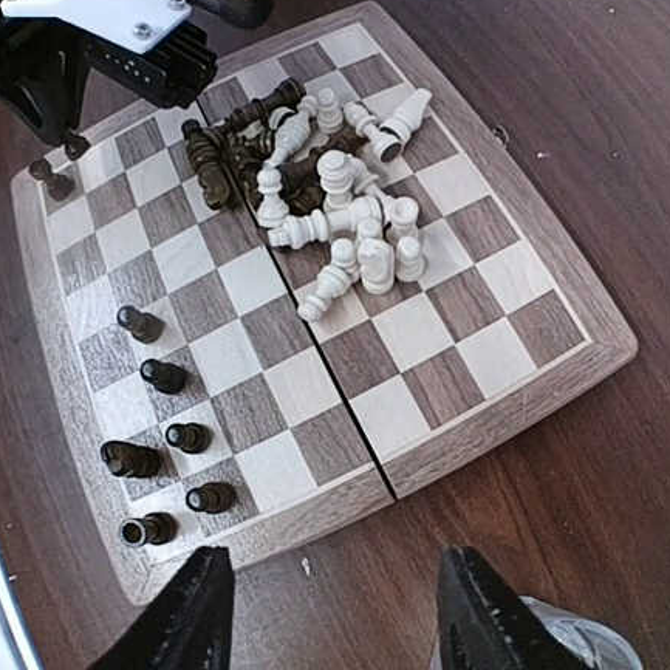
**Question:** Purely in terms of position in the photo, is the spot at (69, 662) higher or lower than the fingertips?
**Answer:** Lower.

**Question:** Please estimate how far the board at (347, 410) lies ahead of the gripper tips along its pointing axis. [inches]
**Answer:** 5.3 in.

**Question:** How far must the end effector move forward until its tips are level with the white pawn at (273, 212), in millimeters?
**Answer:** 183 mm.

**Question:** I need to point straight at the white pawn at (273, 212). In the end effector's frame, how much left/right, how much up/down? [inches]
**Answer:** Left: 1.1 in and up: 0.9 in.

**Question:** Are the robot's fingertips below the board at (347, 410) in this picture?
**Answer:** Yes.

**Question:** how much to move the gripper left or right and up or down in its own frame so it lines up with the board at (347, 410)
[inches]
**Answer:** Right: 0.3 in and down: 2.3 in.

